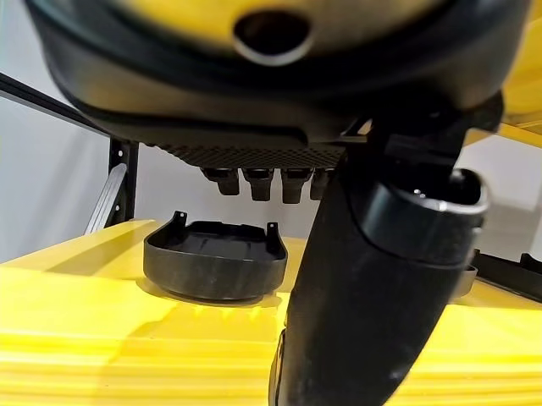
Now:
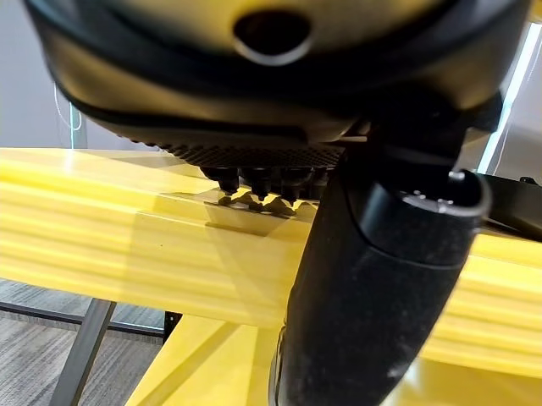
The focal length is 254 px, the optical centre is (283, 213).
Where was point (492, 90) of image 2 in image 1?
on the gripper
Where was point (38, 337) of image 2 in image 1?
out of view
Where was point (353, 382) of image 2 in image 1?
on the gripper
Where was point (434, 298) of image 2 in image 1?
on the gripper
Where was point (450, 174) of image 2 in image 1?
on the gripper
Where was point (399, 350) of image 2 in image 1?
on the gripper
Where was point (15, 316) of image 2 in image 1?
out of view
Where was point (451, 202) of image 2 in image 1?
on the gripper
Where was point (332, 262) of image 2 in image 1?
on the gripper
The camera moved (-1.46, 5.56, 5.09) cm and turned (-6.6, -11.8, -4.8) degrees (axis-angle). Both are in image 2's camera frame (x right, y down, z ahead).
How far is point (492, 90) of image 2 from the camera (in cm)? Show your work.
Match in image 1: it moves with the camera, so can't triangulate
Depth ≈ 5.3 cm
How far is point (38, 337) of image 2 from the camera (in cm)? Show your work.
Match in image 1: out of view, so can't triangulate
Depth ≈ 84.3 cm
